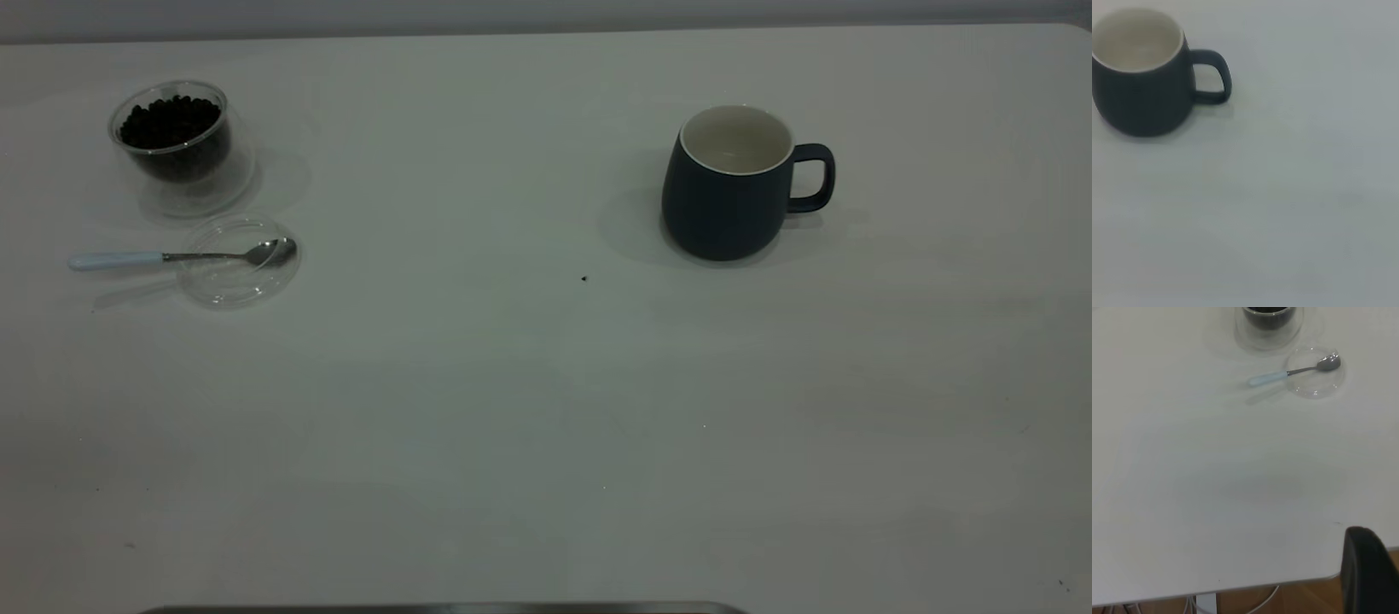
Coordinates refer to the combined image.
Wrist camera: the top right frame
width of the grey cup @ [1139, 75] in scene: 0.10 metres
